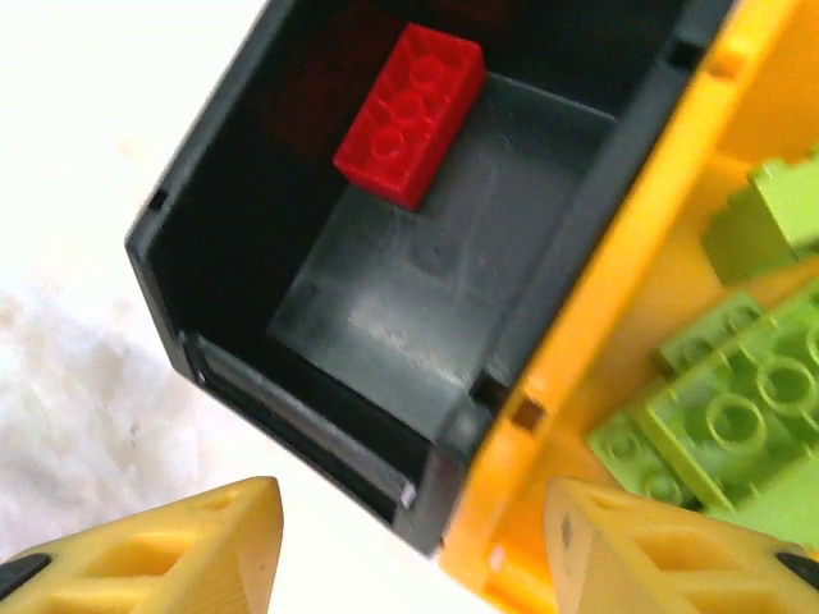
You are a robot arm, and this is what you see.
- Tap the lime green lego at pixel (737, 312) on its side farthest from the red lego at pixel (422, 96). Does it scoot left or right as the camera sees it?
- left
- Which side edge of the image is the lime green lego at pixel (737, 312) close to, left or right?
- right
